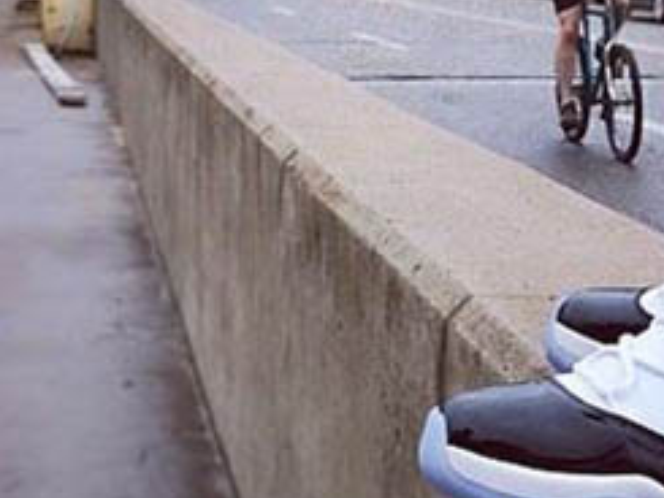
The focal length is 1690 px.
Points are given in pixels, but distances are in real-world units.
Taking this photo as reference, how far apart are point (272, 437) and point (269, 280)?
0.24 meters

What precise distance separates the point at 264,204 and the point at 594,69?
9.97ft

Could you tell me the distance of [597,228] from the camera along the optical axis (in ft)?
5.82

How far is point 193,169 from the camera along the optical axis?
12.6 feet

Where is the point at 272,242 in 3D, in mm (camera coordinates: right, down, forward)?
(-86, -10, 2464)

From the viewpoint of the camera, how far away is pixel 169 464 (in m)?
3.48

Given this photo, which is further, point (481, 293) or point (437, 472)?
point (481, 293)

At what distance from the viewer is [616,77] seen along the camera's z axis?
565 centimetres

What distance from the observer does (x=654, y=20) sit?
9.85m

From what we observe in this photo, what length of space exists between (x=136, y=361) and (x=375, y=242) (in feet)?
8.21

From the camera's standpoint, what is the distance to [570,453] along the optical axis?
915mm

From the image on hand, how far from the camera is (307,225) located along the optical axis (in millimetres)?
2135

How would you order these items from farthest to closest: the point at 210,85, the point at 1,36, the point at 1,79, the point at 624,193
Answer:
the point at 1,36 > the point at 1,79 > the point at 624,193 > the point at 210,85

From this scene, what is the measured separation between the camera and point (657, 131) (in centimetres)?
722

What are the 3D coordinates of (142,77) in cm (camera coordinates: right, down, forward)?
(-66, -60, 589)

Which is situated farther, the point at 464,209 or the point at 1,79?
the point at 1,79

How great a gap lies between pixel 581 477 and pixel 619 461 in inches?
0.9

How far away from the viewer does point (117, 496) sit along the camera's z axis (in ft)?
10.9

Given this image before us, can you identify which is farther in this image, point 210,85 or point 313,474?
point 210,85

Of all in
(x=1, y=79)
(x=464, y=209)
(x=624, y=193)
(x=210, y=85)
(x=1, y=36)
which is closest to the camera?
(x=464, y=209)

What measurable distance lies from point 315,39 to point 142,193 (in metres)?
6.60

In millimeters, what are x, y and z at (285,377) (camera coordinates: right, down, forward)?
(-64, 181, 2388)

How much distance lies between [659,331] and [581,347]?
165 mm
